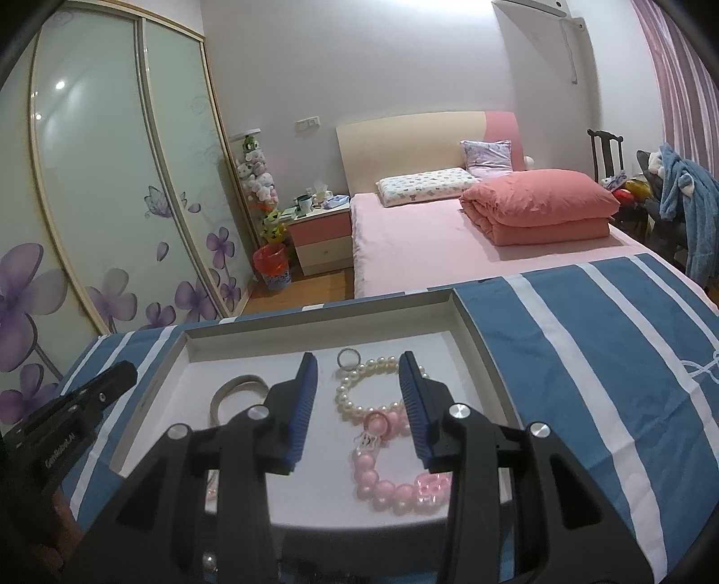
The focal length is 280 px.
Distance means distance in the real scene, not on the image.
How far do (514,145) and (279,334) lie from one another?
2297 millimetres

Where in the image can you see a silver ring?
[349,358]

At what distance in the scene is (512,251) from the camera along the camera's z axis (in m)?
0.95

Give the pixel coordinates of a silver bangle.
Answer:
(236, 387)

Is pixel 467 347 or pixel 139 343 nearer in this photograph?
pixel 467 347

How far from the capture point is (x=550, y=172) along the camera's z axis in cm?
96.4

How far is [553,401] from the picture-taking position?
6.40 inches

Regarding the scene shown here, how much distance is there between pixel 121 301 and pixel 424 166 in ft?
6.71

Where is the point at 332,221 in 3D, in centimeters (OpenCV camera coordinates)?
(-17.3, -48.4, 181.9)

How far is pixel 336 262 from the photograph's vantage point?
78.06 inches

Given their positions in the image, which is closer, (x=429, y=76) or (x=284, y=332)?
(x=284, y=332)

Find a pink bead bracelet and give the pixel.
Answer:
[396,489]

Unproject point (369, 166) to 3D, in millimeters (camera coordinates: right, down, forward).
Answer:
(79, -926, 1882)

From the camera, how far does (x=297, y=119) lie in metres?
1.74

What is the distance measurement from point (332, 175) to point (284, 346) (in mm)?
1947

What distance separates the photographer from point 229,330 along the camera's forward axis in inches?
11.46

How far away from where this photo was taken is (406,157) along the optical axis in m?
1.84

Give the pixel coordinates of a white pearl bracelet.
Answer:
(359,395)

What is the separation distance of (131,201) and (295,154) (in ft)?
4.25

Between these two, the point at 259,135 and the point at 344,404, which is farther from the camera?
the point at 259,135

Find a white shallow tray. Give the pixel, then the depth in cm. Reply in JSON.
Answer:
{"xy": [467, 332], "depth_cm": 22.8}

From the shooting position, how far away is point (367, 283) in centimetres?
96.2
